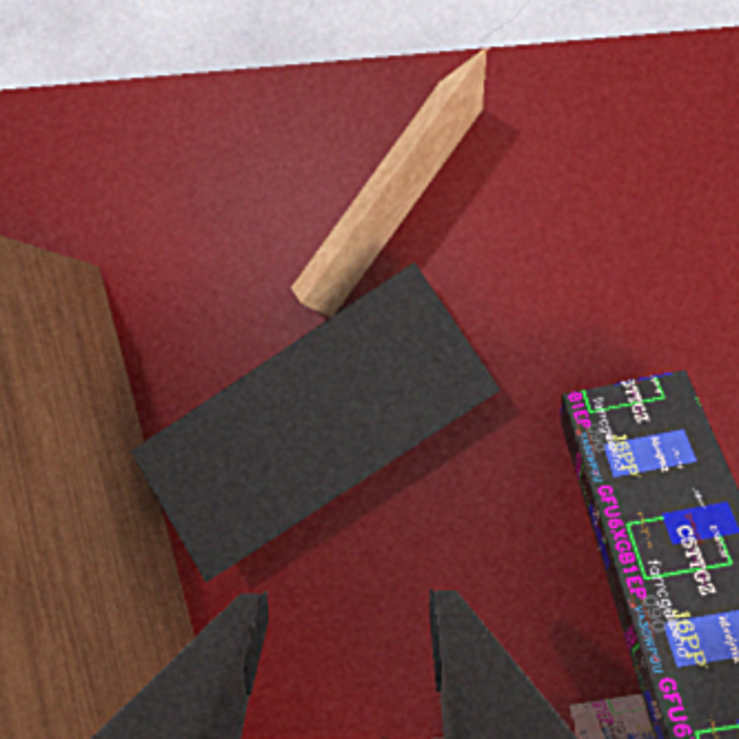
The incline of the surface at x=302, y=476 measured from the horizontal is 0 deg.
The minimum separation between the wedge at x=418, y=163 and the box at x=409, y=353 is 0.7 cm.
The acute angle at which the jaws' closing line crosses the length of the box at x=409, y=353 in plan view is 33 deg.
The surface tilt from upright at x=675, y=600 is 62 deg.
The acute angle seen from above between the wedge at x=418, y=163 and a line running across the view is 54 deg.
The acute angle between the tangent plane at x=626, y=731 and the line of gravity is 0 deg.
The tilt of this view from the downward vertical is 8 deg.
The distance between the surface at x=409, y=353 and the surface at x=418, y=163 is 8.0 cm.
